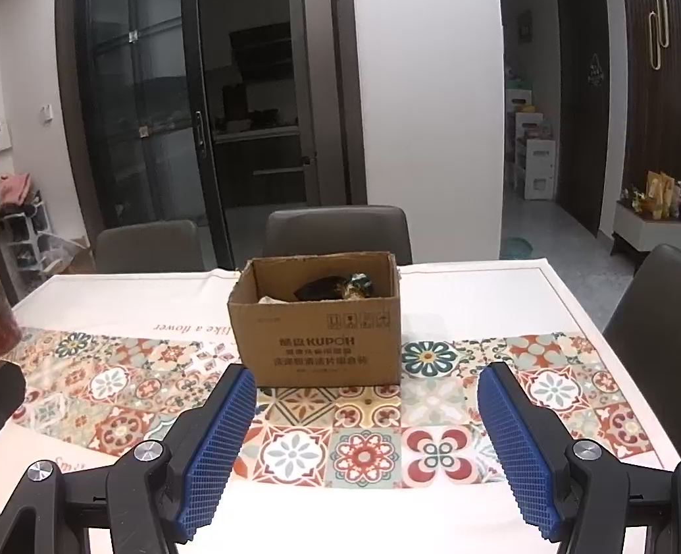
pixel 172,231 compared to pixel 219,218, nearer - Pixel 172,231.
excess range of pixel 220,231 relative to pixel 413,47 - 1.8 ft.
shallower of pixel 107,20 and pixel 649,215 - Pixel 107,20.
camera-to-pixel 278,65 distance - 11.3 ft.
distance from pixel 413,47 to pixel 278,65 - 8.1 ft.
